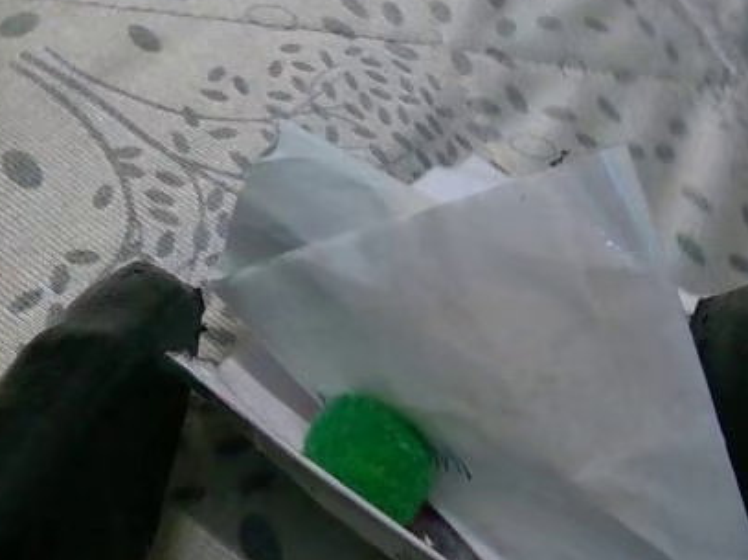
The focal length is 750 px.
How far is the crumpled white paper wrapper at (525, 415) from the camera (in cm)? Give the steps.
Actual span ≈ 3.9 cm
Edge pixels: (441, 514), (660, 259)
Span in pixels = sqrt((660 - 441)^2 + (514 - 259)^2) = 336 px
Depth = focal length * actual span / span in pixels = 750 * 3.9 / 336 = 8.7 cm
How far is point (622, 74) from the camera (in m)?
0.18
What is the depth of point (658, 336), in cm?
7.7
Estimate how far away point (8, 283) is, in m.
0.10
